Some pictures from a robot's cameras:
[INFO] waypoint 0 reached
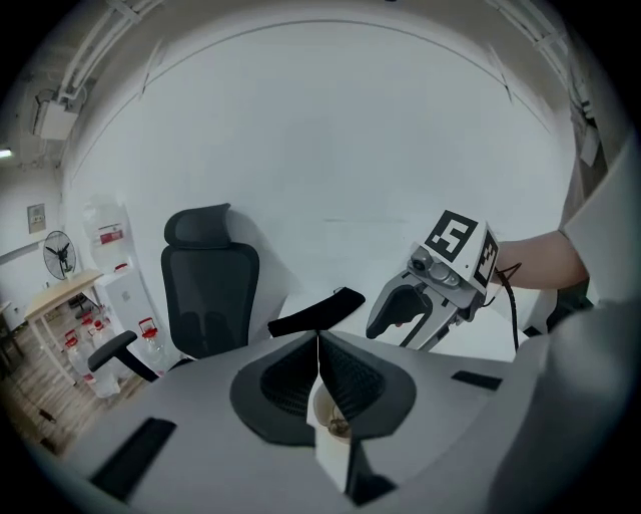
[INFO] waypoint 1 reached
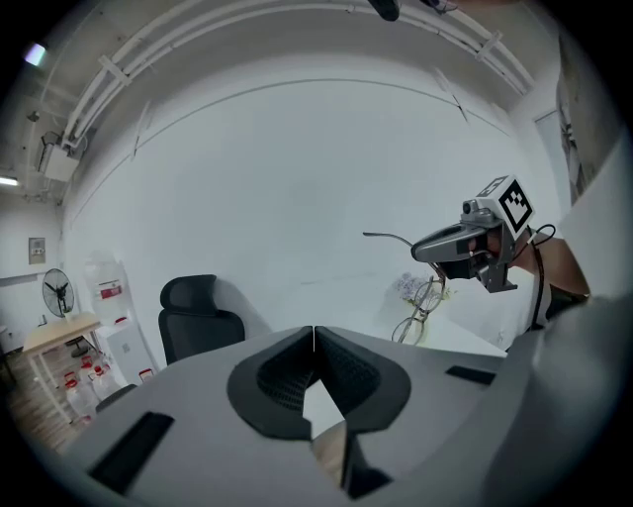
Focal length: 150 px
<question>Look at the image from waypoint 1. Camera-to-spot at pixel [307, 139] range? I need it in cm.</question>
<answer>56.5 centimetres</answer>
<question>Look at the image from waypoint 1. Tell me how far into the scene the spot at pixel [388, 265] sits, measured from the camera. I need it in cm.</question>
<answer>59.5 centimetres</answer>
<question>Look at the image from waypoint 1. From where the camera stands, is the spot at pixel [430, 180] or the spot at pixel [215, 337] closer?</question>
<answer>the spot at pixel [215, 337]</answer>
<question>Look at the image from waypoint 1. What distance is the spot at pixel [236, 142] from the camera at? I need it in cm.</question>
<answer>56.3 centimetres</answer>
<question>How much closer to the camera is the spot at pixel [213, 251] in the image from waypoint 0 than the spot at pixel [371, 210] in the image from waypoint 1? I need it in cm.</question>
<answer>9.1 centimetres</answer>
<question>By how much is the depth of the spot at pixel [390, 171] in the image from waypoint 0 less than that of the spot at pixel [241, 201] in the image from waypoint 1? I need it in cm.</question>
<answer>9.6 centimetres</answer>
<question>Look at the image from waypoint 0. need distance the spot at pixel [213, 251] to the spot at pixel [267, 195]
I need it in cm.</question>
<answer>28.6 centimetres</answer>
